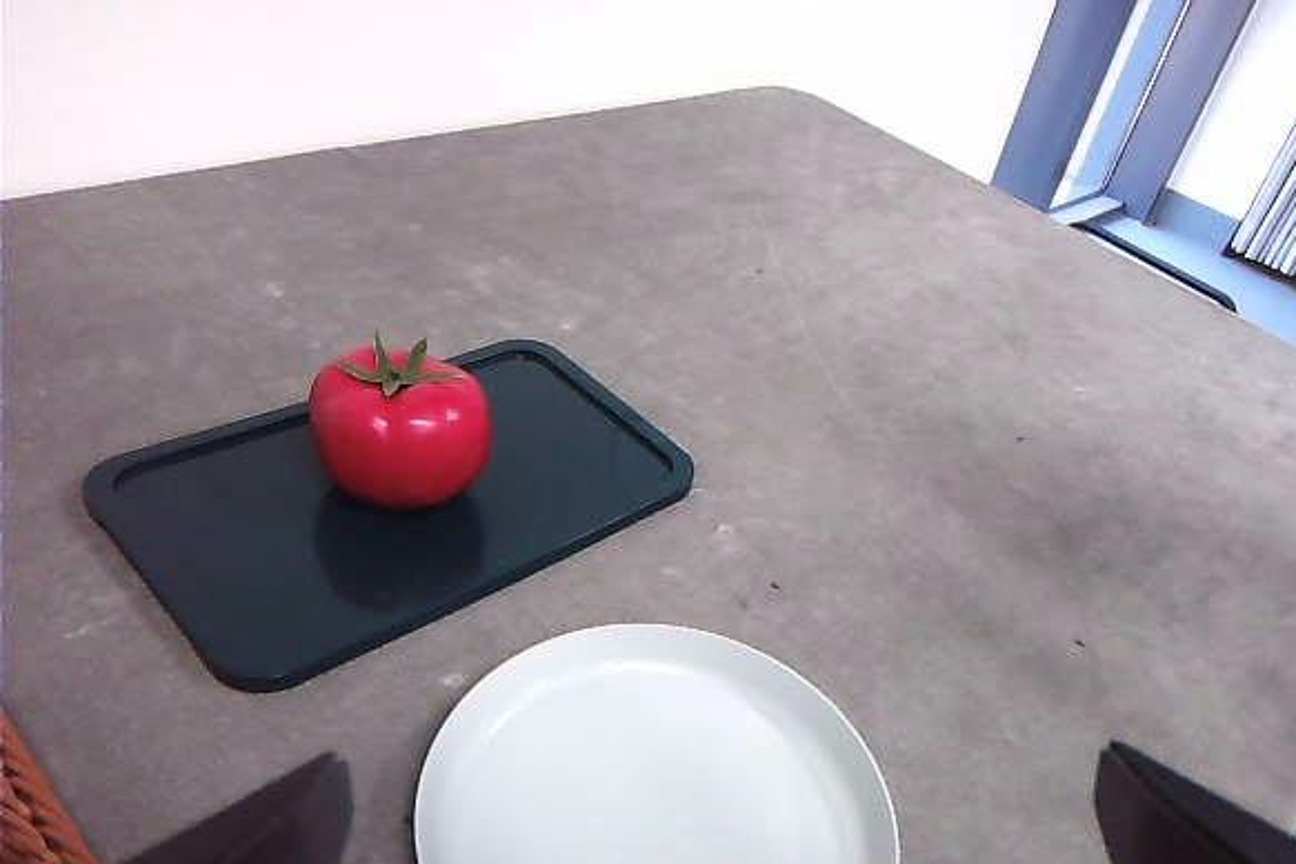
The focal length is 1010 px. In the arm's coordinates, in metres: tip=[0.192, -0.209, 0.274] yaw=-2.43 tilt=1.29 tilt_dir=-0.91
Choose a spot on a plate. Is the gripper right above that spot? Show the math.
Plate: at (659, 838)
Spot straight below the gripper: below the picture
Gap right in the picture ~ 0.010 m
Gap up in the picture ~ 0.167 m
Picture right, in the arm's axes = (cos(yaw), sin(yaw)) = (cos(-2.43), sin(-2.43)) = (-0.757, -0.653)
Picture up, in the arm's axes = (-sin(yaw), cos(yaw)) = (0.653, -0.757)
Move = gap right * picture right + gap up * picture up = 0.010 * (-0.757, -0.653) + 0.167 * (0.653, -0.757) = (0.101, -0.133) m
New position = tip + move = (0.192, -0.209) + (0.101, -0.133) = (0.293, -0.342) m
Length of the move = sqrt(0.101**2 + (-0.133)**2) = 0.167 m
Lined up (within 0.02 m)? 0.167 >= 0.02, so no
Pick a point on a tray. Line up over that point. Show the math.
Tray: at (263, 560)
Spot straight below the gripper: below the picture
Gap right in the picture ~ -0.179 m
Gap up in the picture ~ 0.282 m
Picture right, in the arm's axes = (cos(yaw), sin(yaw)) = (cos(-2.43), sin(-2.43)) = (-0.757, -0.653)
Picture up, in the arm's axes = (-sin(yaw), cos(yaw)) = (0.653, -0.757)
Move = gap right * picture right + gap up * picture up = -0.179 * (-0.757, -0.653) + 0.282 * (0.653, -0.757) = (0.320, -0.097) m
New position = tip + move = (0.192, -0.209) + (0.320, -0.097) = (0.512, -0.306) m
Length of the move = sqrt(0.320**2 + (-0.097)**2) = 0.334 m
Lined up already (within 0.02 m)? 0.334 >= 0.02, so no
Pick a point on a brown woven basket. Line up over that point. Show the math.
Brown woven basket: at (47, 860)
Spot straight below the gripper: below the picture
Gap right in the picture ~ -0.165 m
Gap up in the picture ~ 0.091 m
Picture right, in the arm's axes = (cos(yaw), sin(yaw)) = (cos(-2.43), sin(-2.43)) = (-0.757, -0.653)
Picture up, in the arm's axes = (-sin(yaw), cos(yaw)) = (0.653, -0.757)
Move = gap right * picture right + gap up * picture up = -0.165 * (-0.757, -0.653) + 0.091 * (0.653, -0.757) = (0.184, 0.039) m
New position = tip + move = (0.192, -0.209) + (0.184, 0.039) = (0.376, -0.170) m
Length of the move = sqrt(0.184**2 + 0.039**2) = 0.188 m
Lined up already (within 0.02 m)? 0.188 >= 0.02, so no
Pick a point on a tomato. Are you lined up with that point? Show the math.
Tomato: at (403, 432)
Spot straight below the gripper: below the picture
Gap right in the picture ~ -0.126 m
Gap up in the picture ~ 0.321 m
Picture right, in the arm's axes = (cos(yaw), sin(yaw)) = (cos(-2.43), sin(-2.43)) = (-0.757, -0.653)
Picture up, in the arm's axes = (-sin(yaw), cos(yaw)) = (0.653, -0.757)
Move = gap right * picture right + gap up * picture up = -0.126 * (-0.757, -0.653) + 0.321 * (0.653, -0.757) = (0.305, -0.161) m
New position = tip + move = (0.192, -0.209) + (0.305, -0.161) = (0.497, -0.370) m
Length of the move = sqrt(0.305**2 + (-0.161)**2) = 0.345 m
Lined up (within 0.02 m)? 0.345 >= 0.02, so no
